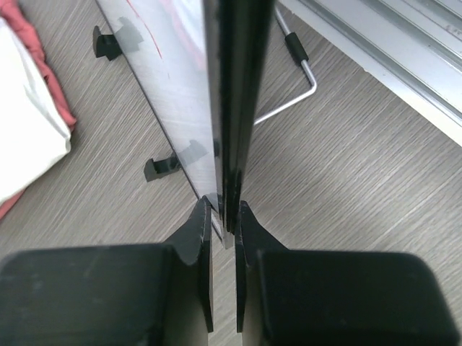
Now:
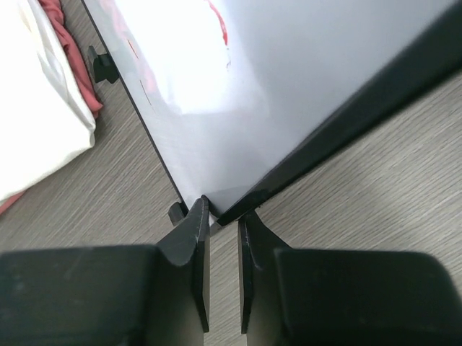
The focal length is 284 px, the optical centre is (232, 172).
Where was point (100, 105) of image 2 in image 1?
[75, 120]
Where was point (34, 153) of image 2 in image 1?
[21, 161]
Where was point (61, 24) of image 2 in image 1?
[42, 60]
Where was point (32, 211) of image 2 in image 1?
[22, 218]
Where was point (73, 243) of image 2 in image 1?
[57, 240]
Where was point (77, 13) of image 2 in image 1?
[55, 52]
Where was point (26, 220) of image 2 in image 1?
[17, 227]
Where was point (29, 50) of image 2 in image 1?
[16, 81]
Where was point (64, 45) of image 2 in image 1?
[45, 76]
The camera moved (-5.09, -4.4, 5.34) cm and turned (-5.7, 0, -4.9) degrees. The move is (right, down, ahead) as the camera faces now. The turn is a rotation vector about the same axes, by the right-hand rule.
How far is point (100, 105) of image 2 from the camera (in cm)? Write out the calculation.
Same point in image 1: (75, 120)
Lens distortion: small
With the camera's turn undone = (75, 120) rotated by (5.7, 0, 4.9) degrees = (77, 76)
Parallax in y = 76 − 105 = -29 px
Pixels from centre = 76 − 172 = -96 px
Depth = (focal length × move down − pixels from centre × move ahead) / parallax = (284 × (-4.4) − (-96) × 5.34) / (-29) = (-1249.6 − (-512.64)) / (-29) = -736.96 / (-29) = 25.4 cm
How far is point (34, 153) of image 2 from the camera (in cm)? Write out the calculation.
Same point in image 1: (21, 161)
Lens distortion: small
With the camera's turn undone = (21, 161) rotated by (5.7, 0, 4.9) degrees = (21, 114)
Parallax in y = 114 − 153 = -39 px
Pixels from centre = 114 − 172 = -58 px
Depth = (focal length × move down − pixels from centre × move ahead) / parallax = (284 × (-4.4) − (-58) × 5.34) / (-39) = (-1249.6 − (-309.72)) / (-39) = -939.88 / (-39) = 24.1 cm
